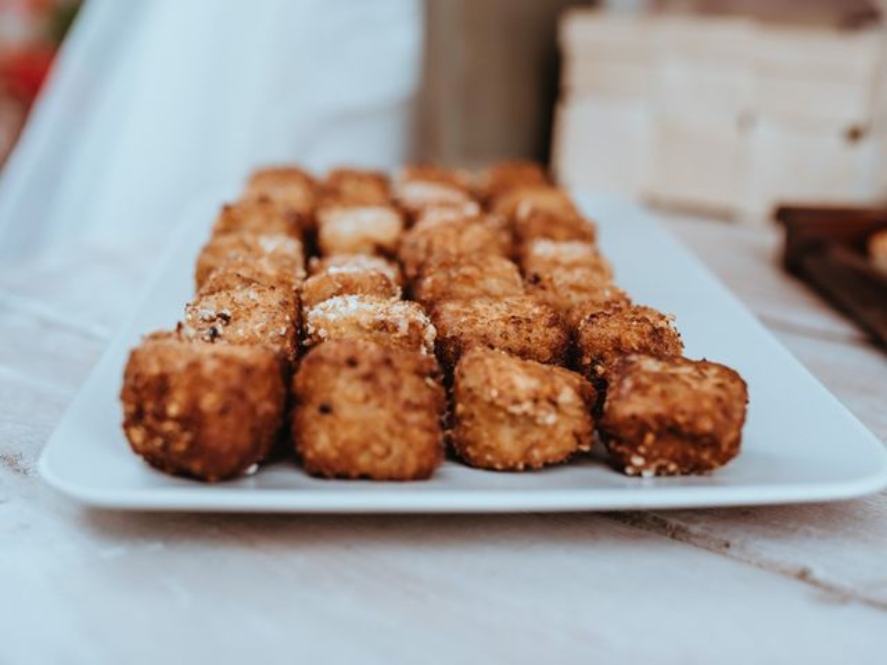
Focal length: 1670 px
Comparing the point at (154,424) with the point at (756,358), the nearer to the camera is the point at (154,424).
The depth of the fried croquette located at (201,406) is 36.4 cm.
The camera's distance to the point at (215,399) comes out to 36.5 cm.
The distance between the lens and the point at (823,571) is 37.0 cm.
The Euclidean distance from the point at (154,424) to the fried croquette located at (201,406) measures 1.2 cm.
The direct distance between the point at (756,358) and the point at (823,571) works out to 10.0 cm.
